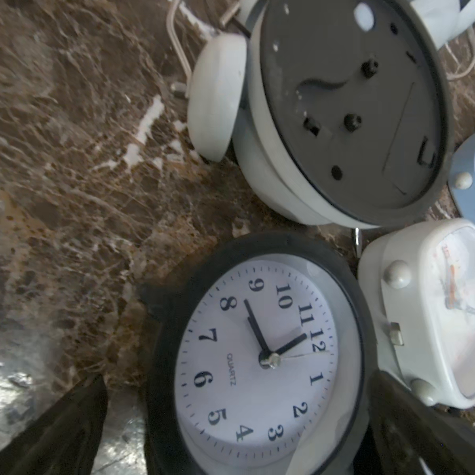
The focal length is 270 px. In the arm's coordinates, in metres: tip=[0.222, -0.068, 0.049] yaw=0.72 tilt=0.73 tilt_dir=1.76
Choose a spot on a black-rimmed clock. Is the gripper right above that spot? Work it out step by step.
Black-rimmed clock: pixel (265, 353)
Going straight down, the gripper lands at: (225, 378)
Gap right in the picture: about 0.017 m
Gap up in the picture: about 0.008 m
Picture right, in the arm's axes = (cos(yaw), sin(yaw)) = (cos(0.72), sin(0.72)) = (0.752, 0.659)
Picture up, in the arm's axes = (-sin(yaw), cos(yaw)) = (-0.659, 0.752)
Move = gap right * picture right + gap up * picture up = 0.017 * (0.752, 0.659) + 0.008 * (-0.659, 0.752) = (0.008, 0.017) m
New position = tip + move = (0.222, -0.068) + (0.008, 0.017) = (0.230, -0.051) m
Distance to move = sqrt(0.008^2 + 0.017^2) = 0.019 m
Lined up (within 0.02 m)? 0.019 < 0.02, so yes
